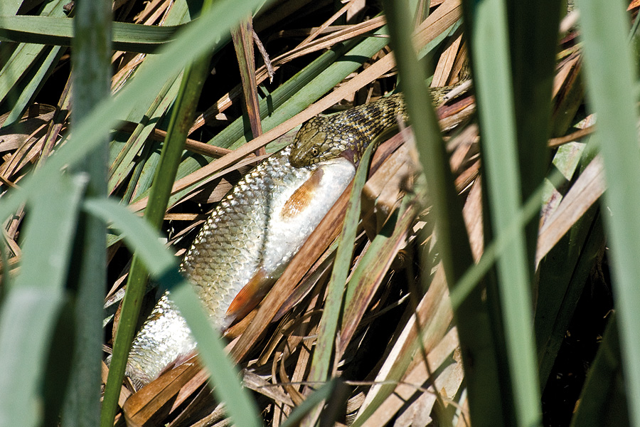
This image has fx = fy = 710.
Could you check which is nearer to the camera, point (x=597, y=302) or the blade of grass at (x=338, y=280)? The blade of grass at (x=338, y=280)
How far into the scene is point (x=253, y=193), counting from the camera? 45.7 centimeters
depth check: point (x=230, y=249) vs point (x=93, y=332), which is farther Point (x=230, y=249)
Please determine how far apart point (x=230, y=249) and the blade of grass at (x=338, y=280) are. 14.2 centimeters
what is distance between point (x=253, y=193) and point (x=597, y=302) 22.7 centimeters
